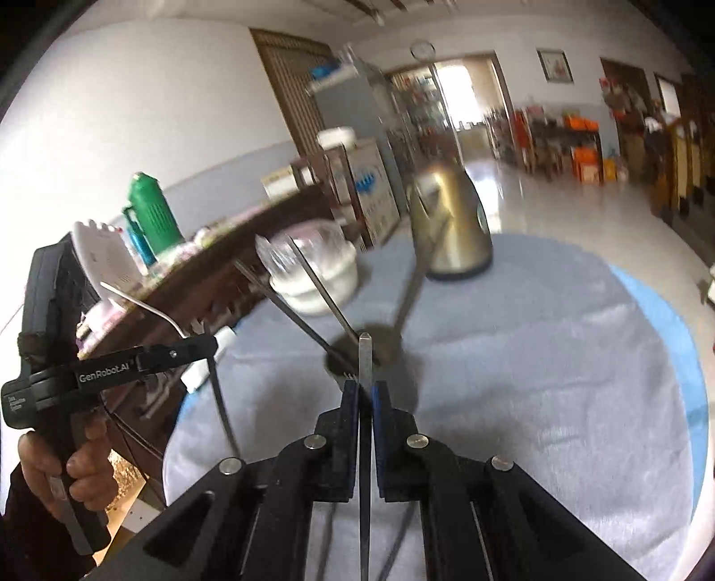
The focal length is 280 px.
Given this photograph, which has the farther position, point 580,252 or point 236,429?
point 580,252

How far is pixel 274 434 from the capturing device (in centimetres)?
33.0

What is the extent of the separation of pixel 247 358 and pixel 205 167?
1.62 meters

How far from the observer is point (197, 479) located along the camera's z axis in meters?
0.29

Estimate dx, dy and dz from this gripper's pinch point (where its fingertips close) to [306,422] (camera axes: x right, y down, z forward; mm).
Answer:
(-73, 102, 203)

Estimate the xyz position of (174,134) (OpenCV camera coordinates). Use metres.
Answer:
(-1.181, -1.138, 1.134)

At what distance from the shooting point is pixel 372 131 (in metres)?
2.33

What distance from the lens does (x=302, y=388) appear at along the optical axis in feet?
1.27

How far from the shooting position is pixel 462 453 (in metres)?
0.24

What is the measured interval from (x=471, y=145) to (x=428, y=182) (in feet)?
15.72

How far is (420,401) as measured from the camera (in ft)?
1.01

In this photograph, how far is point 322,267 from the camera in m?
0.47

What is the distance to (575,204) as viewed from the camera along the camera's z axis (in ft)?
6.51

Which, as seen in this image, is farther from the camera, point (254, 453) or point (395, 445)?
point (254, 453)

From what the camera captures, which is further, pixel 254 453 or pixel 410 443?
pixel 254 453

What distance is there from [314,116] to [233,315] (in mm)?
2730

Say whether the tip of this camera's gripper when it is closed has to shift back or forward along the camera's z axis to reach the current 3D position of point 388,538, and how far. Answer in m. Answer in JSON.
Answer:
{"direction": "forward", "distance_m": 0.060}

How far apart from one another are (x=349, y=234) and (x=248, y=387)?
1.20 m

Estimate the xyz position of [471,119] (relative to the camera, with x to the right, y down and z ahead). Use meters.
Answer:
(1.830, -3.268, 3.454)

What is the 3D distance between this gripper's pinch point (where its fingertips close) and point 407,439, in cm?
4.0

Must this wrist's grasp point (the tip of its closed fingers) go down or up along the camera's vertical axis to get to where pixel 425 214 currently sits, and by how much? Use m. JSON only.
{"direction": "up", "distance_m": 0.207}

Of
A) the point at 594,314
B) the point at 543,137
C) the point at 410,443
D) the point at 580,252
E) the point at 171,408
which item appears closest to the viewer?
the point at 410,443

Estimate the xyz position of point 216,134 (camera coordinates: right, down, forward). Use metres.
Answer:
(-1.027, -1.271, 1.420)

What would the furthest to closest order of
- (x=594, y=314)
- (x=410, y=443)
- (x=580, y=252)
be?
(x=580, y=252) → (x=594, y=314) → (x=410, y=443)

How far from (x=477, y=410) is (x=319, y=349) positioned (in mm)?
270

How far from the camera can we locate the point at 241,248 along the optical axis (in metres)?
0.62

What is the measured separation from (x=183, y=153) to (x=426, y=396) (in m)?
1.89
